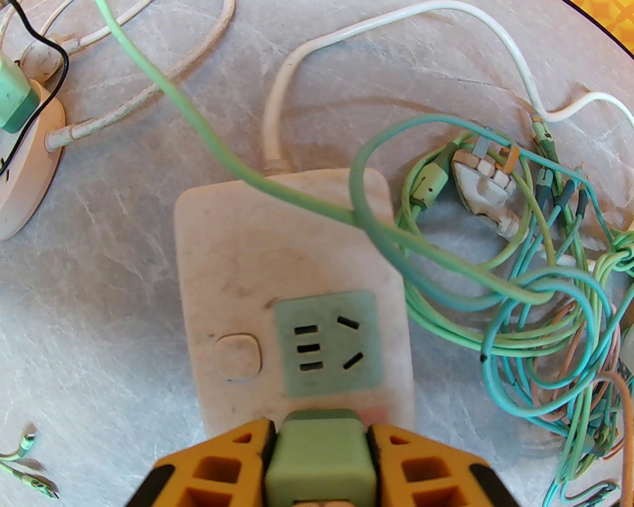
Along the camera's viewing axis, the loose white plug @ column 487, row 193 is 12.8 centimeters out.
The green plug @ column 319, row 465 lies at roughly 6.2 centimeters from the camera.
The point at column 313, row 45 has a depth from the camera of 14.6 centimeters.
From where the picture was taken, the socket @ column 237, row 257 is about 10.6 centimeters away.
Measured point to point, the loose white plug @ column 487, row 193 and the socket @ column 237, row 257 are 10.7 centimeters apart.
